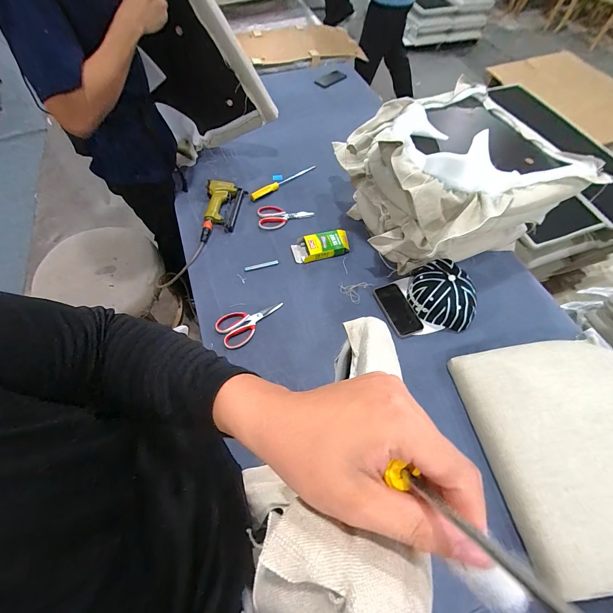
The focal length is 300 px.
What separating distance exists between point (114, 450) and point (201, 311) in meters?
0.597

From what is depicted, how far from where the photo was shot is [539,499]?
59.7 centimetres

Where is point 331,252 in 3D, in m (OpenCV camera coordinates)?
(0.077, -0.170, 0.938)

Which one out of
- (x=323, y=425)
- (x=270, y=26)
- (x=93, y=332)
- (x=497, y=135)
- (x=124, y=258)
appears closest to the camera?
(x=323, y=425)

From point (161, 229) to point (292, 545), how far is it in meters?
1.278

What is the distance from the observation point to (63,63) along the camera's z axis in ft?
2.267

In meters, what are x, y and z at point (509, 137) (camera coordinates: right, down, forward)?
(0.557, -0.468, 0.836)

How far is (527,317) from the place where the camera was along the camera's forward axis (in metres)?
0.848

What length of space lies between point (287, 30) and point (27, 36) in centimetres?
152.9

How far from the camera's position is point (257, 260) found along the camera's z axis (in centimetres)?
93.0

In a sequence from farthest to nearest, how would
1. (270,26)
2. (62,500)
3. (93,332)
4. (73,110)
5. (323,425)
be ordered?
(270,26)
(73,110)
(93,332)
(62,500)
(323,425)

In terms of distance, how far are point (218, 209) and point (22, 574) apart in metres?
1.002

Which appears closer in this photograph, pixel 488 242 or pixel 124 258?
pixel 488 242

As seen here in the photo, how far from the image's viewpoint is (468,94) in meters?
0.878

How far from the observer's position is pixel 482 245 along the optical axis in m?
0.899

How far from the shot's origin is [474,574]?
0.154 metres

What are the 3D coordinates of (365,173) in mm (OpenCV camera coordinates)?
(176, -401, 901)

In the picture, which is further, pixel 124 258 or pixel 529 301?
pixel 124 258

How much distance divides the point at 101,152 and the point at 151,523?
3.233ft

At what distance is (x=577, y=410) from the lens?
2.181 feet

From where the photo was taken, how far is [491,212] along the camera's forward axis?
2.094 ft

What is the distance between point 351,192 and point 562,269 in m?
1.296

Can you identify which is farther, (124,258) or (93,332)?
(124,258)
